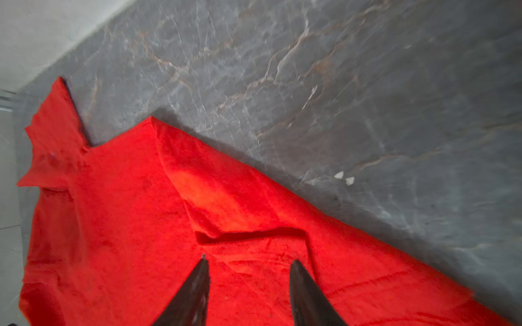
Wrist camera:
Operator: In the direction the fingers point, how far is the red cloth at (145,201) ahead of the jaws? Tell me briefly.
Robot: Around 11.1 centimetres to go.
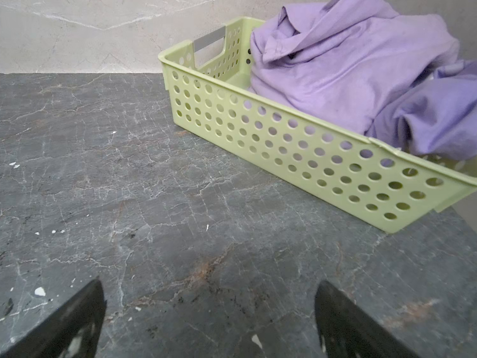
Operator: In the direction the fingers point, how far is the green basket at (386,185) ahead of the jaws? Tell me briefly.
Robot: Around 8.4 centimetres to go.
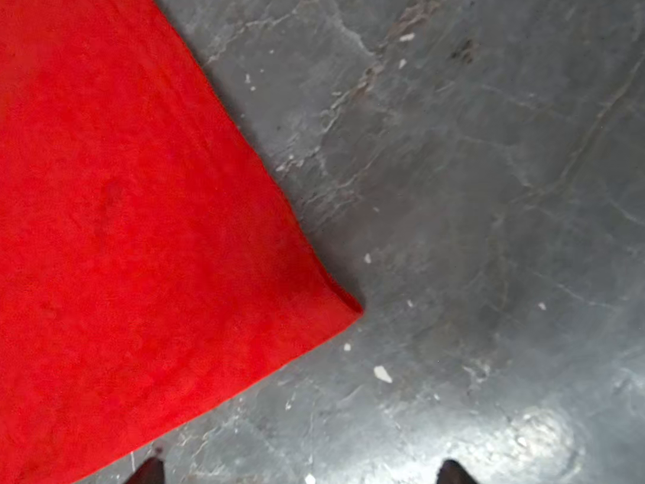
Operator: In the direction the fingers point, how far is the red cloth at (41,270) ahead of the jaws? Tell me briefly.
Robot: Around 10.1 centimetres to go.
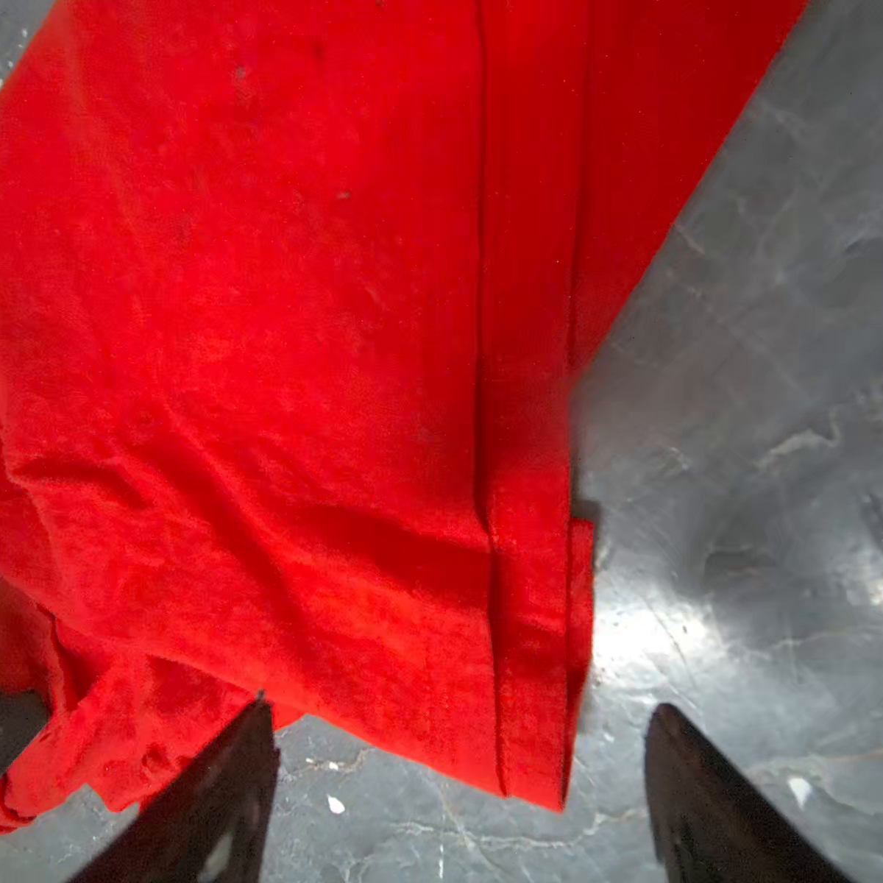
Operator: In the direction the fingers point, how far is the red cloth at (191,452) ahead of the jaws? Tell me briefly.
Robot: Around 8.5 centimetres to go.
